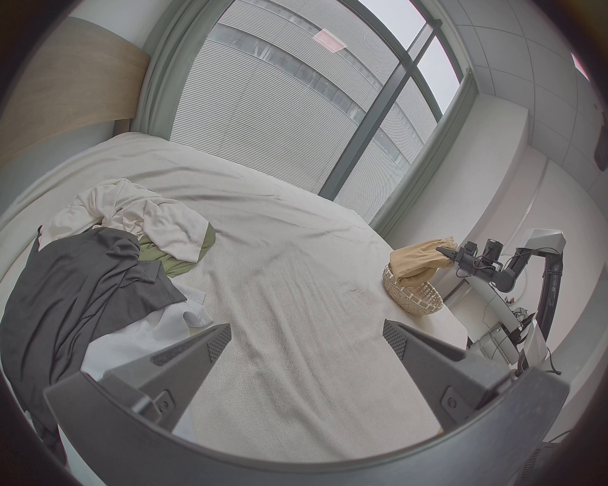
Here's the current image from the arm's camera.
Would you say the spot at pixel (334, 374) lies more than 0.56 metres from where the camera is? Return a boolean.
False
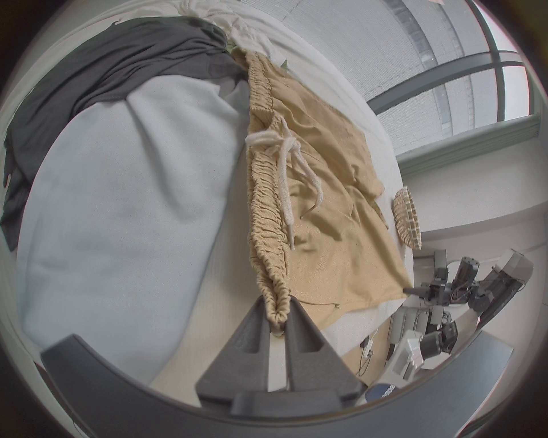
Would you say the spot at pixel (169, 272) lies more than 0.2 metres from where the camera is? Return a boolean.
False
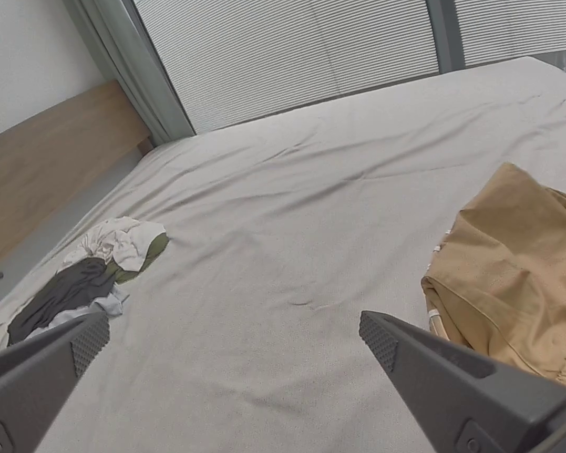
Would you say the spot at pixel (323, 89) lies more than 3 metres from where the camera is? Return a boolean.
False
